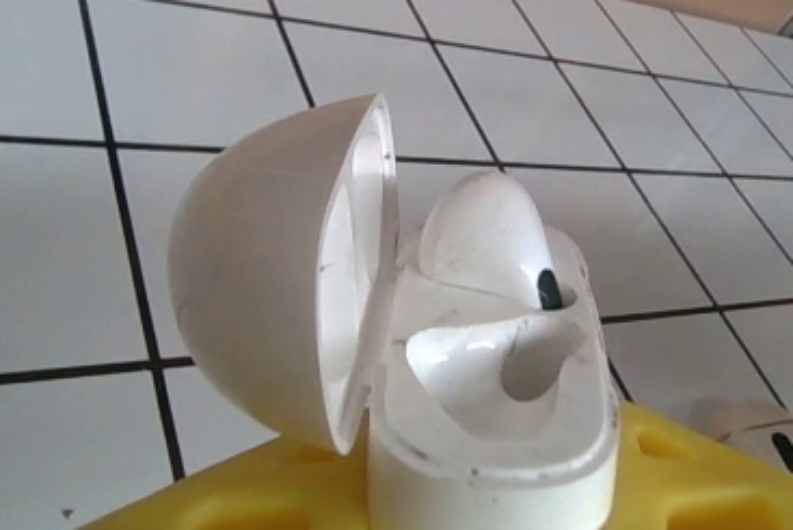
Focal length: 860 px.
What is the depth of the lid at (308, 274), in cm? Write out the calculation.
Real span ≈ 2.1 cm
Edges: (169, 274), (392, 274)
Apparent span = 392 - 169 = 223 px
Depth = focal length × real span / apparent span = 860 × 2.1 / 223 = 8.1 cm
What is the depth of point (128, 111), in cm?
35.6
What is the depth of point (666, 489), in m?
0.071
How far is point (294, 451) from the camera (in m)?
0.079
